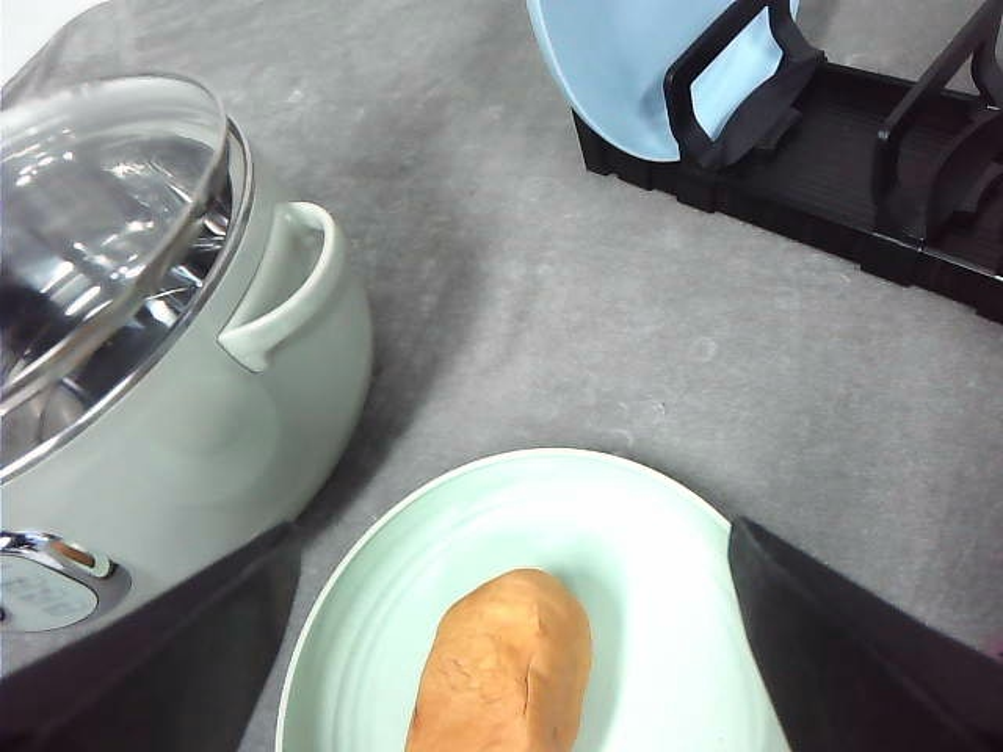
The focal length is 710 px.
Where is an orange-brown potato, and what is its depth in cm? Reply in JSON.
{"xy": [503, 666], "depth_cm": 23.8}
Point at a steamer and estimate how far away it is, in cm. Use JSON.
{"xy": [188, 437], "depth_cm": 27.4}
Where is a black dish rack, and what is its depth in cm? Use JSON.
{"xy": [817, 173], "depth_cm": 38.4}
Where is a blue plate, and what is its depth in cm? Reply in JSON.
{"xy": [626, 63], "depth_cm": 38.0}
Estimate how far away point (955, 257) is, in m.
0.313
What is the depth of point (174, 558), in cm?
29.8
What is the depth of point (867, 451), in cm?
30.2
